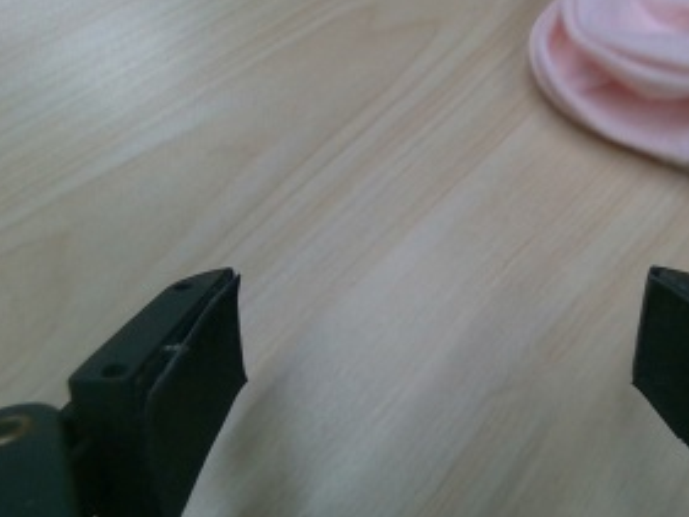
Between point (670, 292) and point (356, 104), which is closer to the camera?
point (670, 292)

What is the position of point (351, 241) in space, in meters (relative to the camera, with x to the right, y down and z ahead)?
(0.002, -0.004, 0.140)

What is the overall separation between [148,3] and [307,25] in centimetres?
5.6

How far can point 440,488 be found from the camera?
11.0cm

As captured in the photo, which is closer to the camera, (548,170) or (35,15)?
(548,170)

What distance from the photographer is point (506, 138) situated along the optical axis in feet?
0.510

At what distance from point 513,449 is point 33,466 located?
0.090 metres

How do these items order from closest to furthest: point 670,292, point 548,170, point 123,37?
point 670,292, point 548,170, point 123,37

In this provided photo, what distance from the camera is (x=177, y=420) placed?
0.074m

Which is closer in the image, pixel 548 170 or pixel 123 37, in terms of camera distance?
pixel 548 170

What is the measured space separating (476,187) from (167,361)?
3.99 inches

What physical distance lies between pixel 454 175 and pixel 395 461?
7.9 cm

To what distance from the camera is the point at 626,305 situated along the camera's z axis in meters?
0.128

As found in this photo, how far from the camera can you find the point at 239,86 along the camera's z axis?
168 millimetres

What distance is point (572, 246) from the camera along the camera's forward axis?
137 millimetres

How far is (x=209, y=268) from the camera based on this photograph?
0.137 metres

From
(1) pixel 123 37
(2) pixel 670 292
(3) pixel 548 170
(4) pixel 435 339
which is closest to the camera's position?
(2) pixel 670 292

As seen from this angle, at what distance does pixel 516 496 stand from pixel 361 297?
56 mm

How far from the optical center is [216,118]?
161 mm

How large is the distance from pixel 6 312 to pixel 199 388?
0.079 metres

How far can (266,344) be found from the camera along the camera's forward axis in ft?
0.416

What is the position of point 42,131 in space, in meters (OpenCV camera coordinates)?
(-0.087, -0.037, 0.160)

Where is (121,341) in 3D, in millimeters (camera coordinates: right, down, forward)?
(-30, 11, 73)
